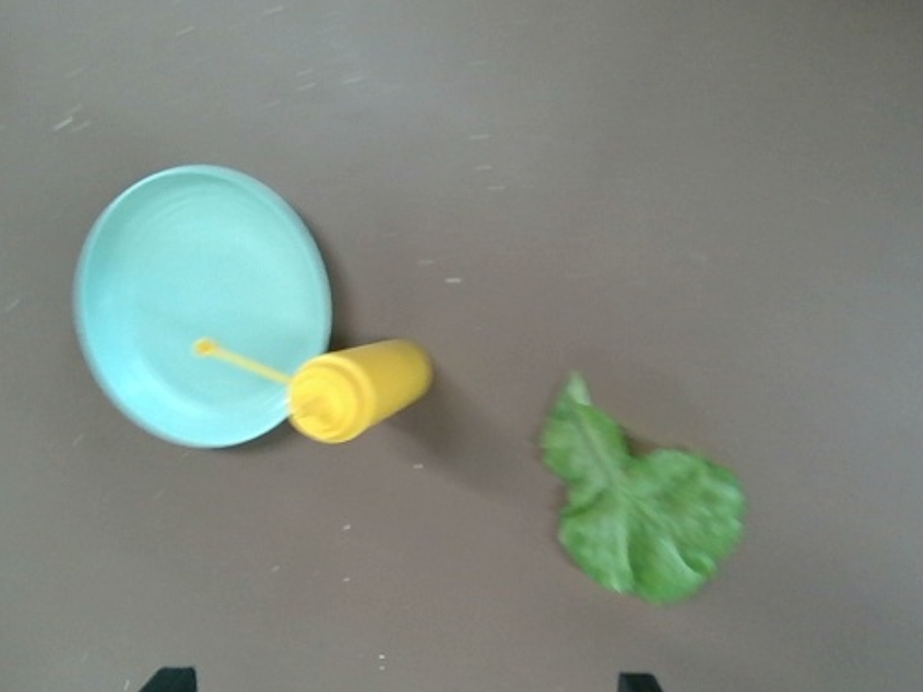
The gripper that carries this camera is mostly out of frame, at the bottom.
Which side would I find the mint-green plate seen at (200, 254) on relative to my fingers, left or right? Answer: Easy: left.
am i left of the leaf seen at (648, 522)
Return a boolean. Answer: true
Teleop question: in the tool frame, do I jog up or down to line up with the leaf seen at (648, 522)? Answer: Shift down.
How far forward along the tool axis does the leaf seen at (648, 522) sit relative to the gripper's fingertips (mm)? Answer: Roughly 323mm ahead of the tips.
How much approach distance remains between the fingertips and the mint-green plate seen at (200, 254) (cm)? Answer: Roughly 38.3cm ahead of the tips.
